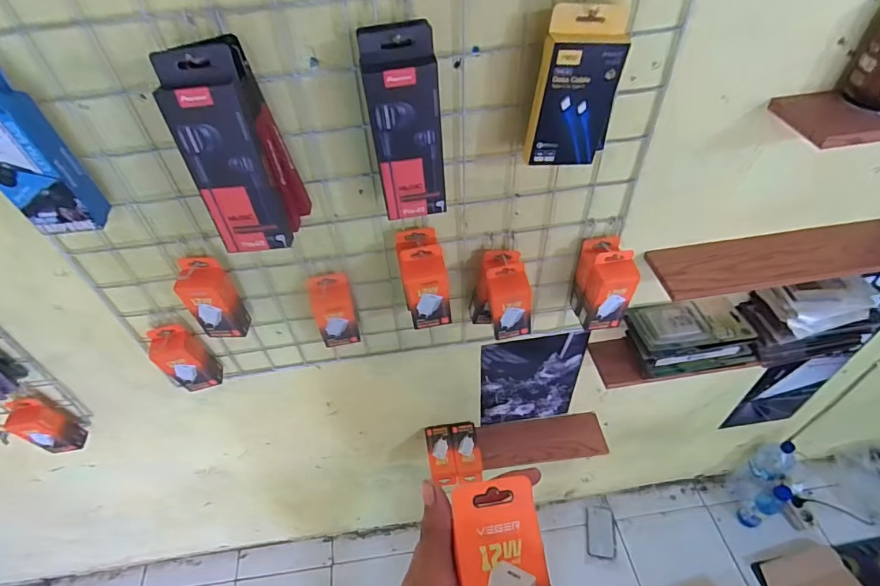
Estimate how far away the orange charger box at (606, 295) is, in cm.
66.9
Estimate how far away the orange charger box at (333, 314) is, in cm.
68.1
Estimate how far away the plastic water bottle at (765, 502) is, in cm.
134.0
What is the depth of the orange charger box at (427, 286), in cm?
62.1
